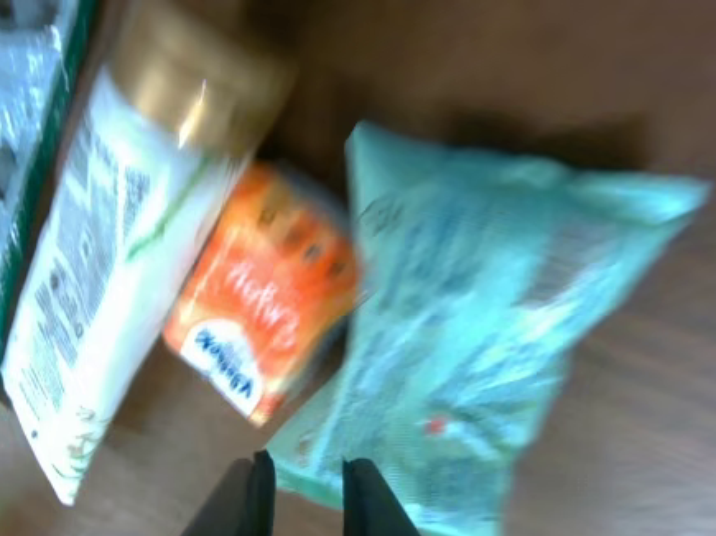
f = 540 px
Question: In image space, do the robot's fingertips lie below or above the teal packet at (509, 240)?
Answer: below

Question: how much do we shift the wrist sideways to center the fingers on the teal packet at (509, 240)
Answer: right by 5.1 cm

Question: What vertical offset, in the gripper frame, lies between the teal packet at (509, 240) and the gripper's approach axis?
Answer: up by 3.0 cm

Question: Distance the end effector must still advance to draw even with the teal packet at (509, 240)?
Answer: 5.0 cm

